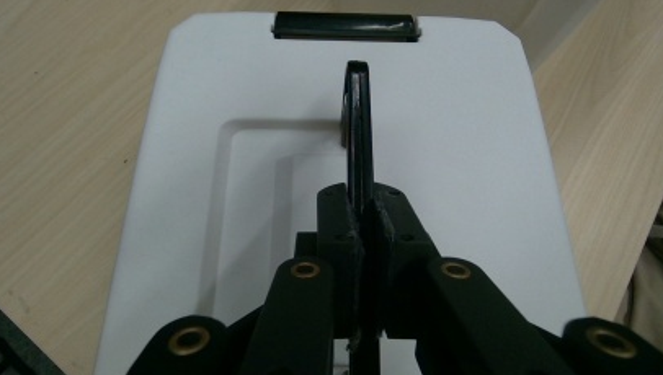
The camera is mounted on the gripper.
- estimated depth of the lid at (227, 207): 150 mm
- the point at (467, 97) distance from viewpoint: 169 mm
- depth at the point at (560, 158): 259 mm
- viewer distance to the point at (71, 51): 283 mm
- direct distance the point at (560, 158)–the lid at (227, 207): 240 mm
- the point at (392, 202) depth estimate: 96 mm
